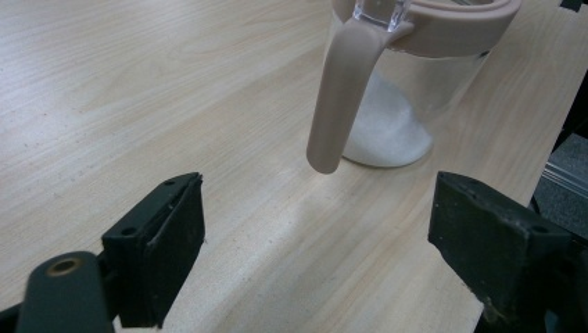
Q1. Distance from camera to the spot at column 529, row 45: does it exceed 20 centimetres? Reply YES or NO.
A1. YES

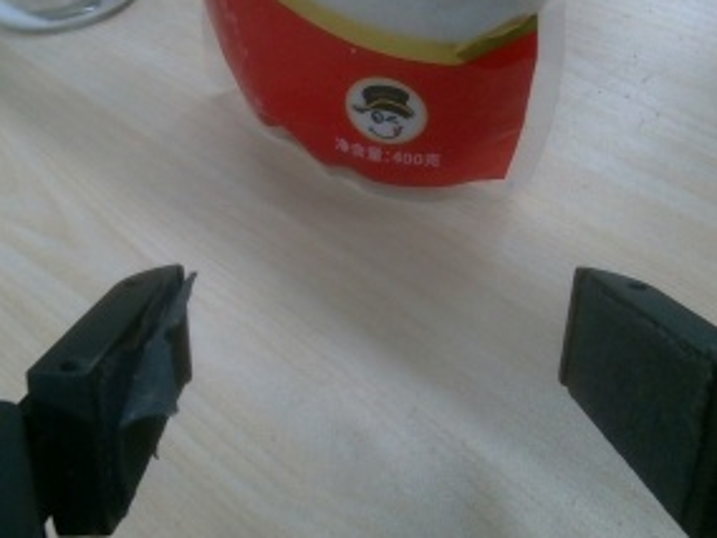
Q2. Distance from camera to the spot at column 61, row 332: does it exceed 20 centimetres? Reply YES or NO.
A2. NO

